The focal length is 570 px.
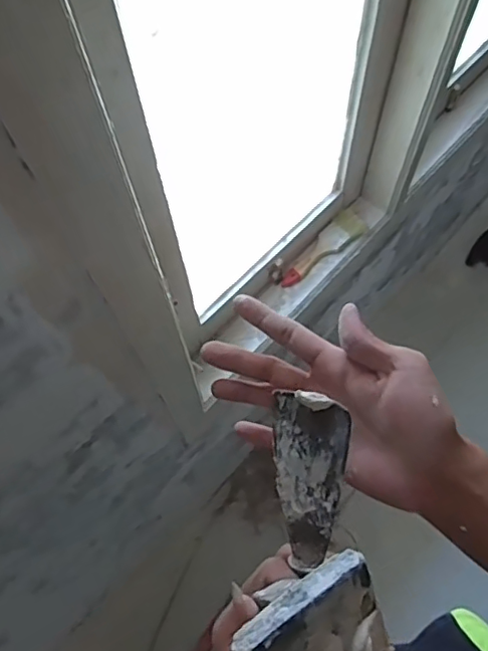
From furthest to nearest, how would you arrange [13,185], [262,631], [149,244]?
1. [149,244]
2. [13,185]
3. [262,631]

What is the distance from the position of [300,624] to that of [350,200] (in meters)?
0.868

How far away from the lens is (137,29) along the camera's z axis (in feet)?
6.843

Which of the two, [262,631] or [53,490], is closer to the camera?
[262,631]

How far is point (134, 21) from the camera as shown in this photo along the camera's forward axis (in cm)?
210.4

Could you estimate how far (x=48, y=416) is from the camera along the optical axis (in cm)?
51.6

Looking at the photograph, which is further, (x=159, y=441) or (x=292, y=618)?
(x=159, y=441)

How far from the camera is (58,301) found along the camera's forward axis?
412 millimetres

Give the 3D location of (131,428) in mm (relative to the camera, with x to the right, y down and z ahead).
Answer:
(-130, 120, 674)

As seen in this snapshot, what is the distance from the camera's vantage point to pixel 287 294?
969 millimetres

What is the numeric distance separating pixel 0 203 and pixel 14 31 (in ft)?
0.297

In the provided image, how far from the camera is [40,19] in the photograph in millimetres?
262

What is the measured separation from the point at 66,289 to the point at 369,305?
3.687 feet

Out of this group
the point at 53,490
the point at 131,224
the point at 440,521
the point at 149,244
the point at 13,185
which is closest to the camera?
the point at 13,185

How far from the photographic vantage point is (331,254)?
998mm

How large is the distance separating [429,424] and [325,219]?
2.296 ft

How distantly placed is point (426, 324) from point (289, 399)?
1477 mm

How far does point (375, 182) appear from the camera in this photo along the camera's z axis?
989mm

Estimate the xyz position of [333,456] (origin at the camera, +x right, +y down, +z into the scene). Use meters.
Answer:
(0.048, 0.069, 0.302)

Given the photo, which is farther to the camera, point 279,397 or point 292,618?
point 279,397

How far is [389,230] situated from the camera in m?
1.076

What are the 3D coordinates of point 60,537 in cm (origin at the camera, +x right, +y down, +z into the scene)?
(-22.9, 26.7, 73.3)

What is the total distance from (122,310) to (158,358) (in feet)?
0.419
